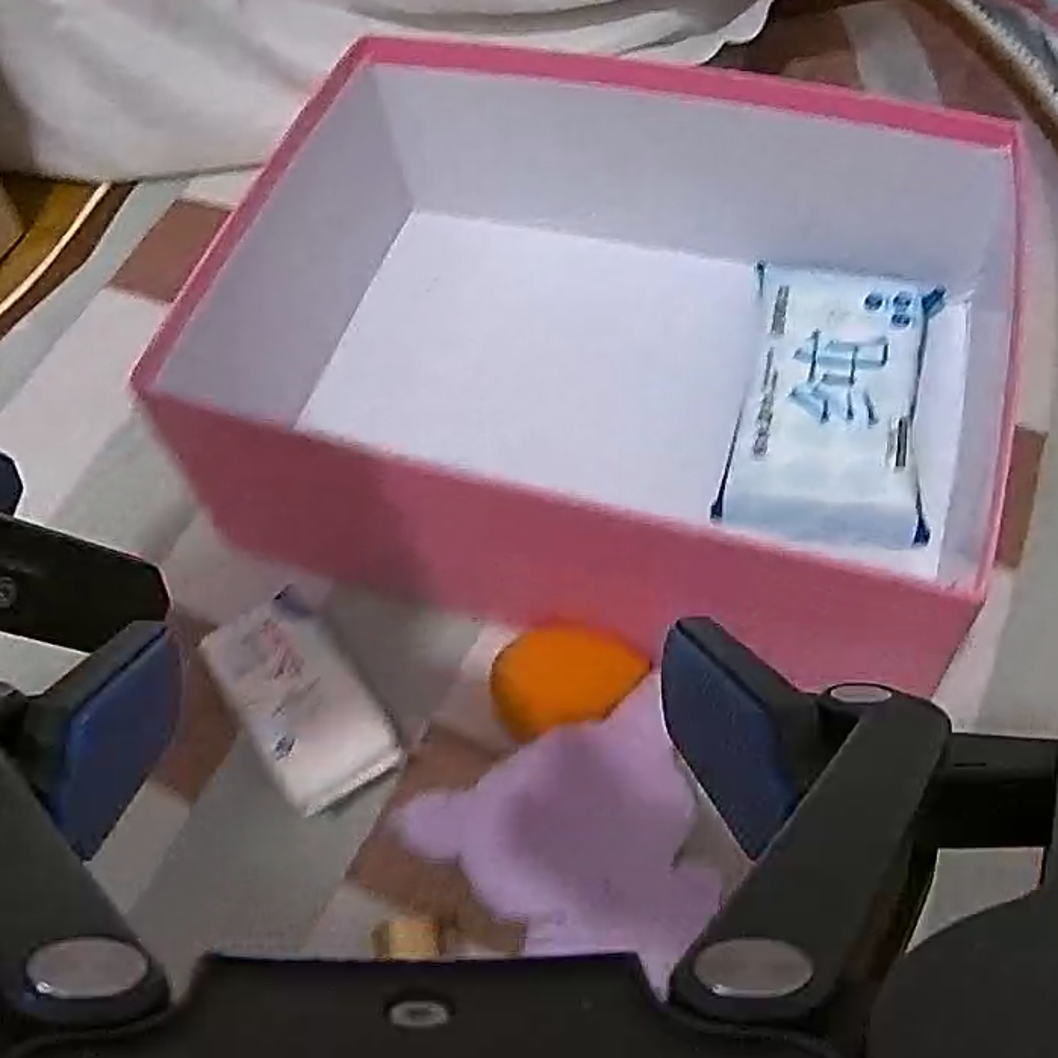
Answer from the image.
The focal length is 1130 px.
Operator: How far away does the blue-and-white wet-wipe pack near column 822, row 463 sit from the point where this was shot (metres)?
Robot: 0.411 m.
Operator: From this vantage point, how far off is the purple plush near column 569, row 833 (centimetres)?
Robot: 33.1 cm.
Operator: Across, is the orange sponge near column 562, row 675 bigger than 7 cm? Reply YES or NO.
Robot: NO.
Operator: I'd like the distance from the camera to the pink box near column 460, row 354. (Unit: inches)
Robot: 19.5 in.
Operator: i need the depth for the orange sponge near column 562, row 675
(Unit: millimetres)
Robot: 368 mm.
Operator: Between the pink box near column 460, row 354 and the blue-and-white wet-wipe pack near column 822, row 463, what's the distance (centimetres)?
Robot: 16.5 cm.
